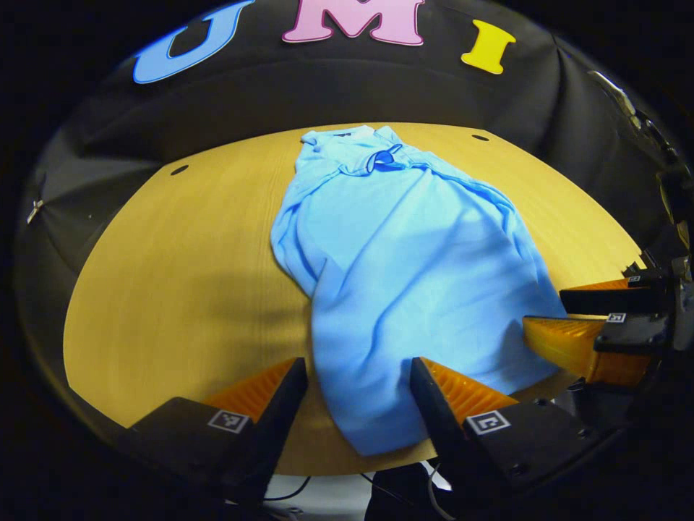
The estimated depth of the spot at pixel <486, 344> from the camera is 14 cm.
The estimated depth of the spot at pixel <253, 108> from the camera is 44 cm.
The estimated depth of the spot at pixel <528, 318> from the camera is 13 cm.
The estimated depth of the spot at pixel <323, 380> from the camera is 13 cm.
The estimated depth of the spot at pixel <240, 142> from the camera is 53 cm.
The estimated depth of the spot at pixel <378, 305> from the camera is 17 cm.
